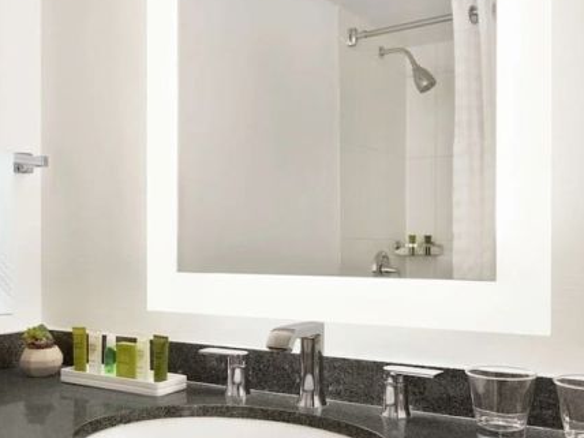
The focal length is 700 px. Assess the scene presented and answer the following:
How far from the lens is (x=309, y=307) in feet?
4.43

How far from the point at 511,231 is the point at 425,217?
16 cm

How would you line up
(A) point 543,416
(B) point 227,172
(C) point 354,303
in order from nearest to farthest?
(A) point 543,416 → (C) point 354,303 → (B) point 227,172

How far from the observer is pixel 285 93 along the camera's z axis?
146cm

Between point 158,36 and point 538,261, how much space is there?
0.95m

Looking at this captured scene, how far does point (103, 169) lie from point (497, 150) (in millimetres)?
898

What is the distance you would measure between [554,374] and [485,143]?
392 mm

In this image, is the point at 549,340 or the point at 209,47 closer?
the point at 549,340

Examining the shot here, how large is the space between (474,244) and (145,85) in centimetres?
82

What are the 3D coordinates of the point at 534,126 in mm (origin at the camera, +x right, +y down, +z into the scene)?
(385, -147, 1140)

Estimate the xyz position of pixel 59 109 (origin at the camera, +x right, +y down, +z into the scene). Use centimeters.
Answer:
(-57, -27, 170)

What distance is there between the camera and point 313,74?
55.8 inches

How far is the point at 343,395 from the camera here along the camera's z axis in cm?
126

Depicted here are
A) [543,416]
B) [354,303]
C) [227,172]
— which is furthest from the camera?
[227,172]

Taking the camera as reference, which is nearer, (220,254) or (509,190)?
(509,190)

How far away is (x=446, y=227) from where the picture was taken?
1.24m

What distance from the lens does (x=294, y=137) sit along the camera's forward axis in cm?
145

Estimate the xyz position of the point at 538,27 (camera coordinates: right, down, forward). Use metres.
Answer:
(0.39, -0.30, 1.14)

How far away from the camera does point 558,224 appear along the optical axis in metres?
1.11

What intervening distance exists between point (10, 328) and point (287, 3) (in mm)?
977

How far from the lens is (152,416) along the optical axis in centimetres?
122

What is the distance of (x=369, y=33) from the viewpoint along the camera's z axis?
133 cm
